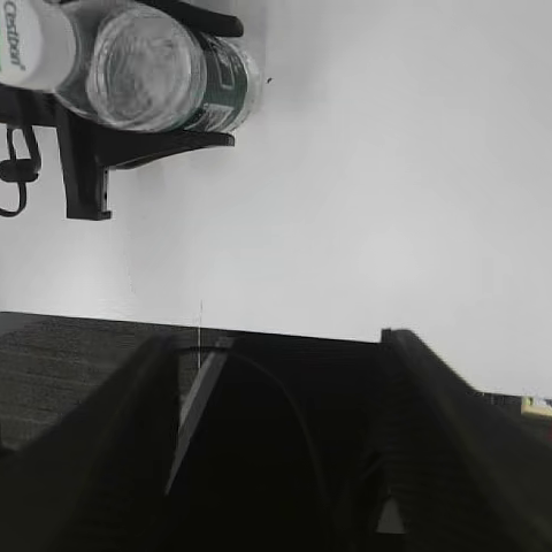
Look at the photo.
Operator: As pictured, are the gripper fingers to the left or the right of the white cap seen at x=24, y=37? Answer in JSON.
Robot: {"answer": "right"}
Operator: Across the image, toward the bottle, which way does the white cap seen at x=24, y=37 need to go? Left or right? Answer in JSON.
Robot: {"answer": "right"}
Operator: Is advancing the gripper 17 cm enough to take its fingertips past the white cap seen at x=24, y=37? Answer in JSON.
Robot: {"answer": true}
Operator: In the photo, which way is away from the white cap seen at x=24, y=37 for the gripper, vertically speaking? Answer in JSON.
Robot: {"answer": "down"}
